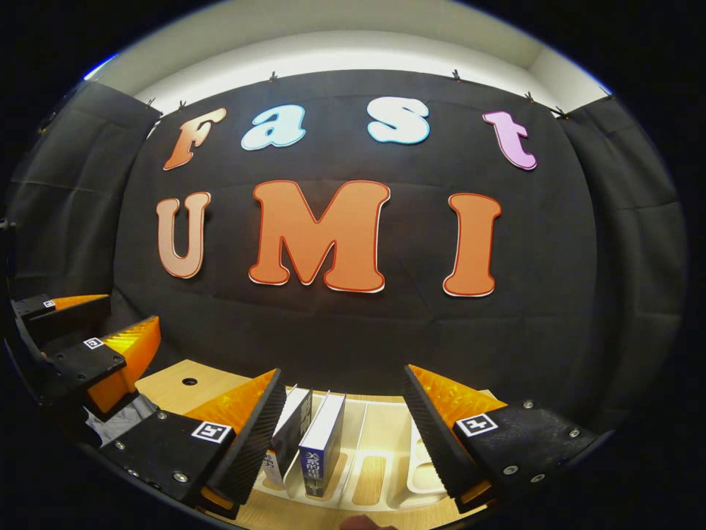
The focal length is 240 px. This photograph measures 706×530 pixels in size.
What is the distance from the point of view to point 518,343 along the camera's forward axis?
20.80 inches

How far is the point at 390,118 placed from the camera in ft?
1.772

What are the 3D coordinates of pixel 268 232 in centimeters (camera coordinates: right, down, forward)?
(-21.7, -9.7, 57.5)

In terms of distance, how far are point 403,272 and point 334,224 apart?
0.207 m

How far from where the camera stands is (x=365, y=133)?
1.791ft

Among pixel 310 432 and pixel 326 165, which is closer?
pixel 310 432

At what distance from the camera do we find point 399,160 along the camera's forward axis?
535mm

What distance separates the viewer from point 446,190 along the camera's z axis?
1.721 ft

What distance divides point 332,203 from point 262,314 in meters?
0.385

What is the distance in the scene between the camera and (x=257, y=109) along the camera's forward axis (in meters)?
0.579

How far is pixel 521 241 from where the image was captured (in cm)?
51.5

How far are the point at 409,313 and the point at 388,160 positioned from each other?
43.2 cm

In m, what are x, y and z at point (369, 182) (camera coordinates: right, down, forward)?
(0.042, -0.224, 0.538)

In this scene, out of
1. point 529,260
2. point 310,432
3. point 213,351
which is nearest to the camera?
point 310,432

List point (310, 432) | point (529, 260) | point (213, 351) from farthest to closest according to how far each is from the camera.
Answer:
point (213, 351) → point (529, 260) → point (310, 432)

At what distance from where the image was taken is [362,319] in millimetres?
565

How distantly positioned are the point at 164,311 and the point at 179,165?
620mm

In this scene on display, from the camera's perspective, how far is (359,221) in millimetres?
540

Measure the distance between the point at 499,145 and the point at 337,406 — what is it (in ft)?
2.667

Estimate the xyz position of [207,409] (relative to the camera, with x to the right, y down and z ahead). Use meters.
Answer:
(-0.069, 0.079, 0.077)

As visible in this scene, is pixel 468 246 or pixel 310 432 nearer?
pixel 310 432

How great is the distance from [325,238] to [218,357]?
582 mm
